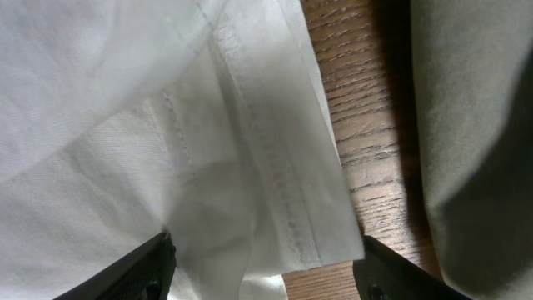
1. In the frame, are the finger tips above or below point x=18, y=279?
In the frame, the finger tips are above point x=18, y=279.
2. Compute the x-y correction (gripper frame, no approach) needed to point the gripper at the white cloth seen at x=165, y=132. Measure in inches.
Move 1.2 in to the left and 1.6 in up.
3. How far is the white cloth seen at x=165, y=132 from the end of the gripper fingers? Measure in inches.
The gap is 2.0 in.
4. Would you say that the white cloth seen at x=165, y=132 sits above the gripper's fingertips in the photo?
Yes.
